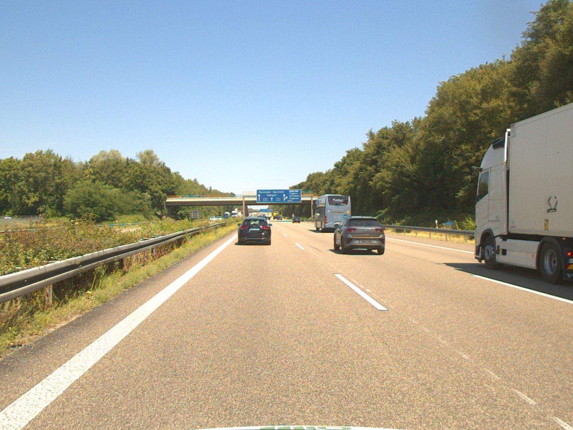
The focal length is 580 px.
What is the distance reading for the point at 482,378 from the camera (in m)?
5.54

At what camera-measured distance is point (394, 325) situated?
827 cm

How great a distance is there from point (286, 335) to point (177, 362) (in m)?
1.76

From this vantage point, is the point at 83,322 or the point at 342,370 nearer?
the point at 342,370

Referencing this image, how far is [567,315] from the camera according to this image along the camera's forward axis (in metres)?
9.35

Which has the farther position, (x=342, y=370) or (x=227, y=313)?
(x=227, y=313)

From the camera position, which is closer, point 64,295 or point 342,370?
point 342,370

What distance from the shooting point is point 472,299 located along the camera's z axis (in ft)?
36.4

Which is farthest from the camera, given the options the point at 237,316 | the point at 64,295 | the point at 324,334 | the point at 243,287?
the point at 243,287

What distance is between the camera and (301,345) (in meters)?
6.98

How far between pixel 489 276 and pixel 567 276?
236 centimetres

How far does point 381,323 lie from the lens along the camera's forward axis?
8.47 meters

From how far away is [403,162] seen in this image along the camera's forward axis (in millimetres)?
66892

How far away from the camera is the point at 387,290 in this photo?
12268 millimetres

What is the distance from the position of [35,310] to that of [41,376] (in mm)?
3244

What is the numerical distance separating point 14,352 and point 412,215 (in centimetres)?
6271

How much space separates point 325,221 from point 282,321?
150 feet

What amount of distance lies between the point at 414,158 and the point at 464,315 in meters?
60.0

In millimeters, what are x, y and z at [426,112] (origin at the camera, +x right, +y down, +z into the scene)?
(15939, -11141, 66201)

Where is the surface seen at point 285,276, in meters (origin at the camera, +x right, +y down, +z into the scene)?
(-0.02, 1.51, 14.85)

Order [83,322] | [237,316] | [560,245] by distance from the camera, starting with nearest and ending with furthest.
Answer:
[83,322]
[237,316]
[560,245]

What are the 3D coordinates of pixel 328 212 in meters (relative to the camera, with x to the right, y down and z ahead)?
(3.96, -0.23, 54.34)

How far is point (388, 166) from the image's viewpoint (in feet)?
253
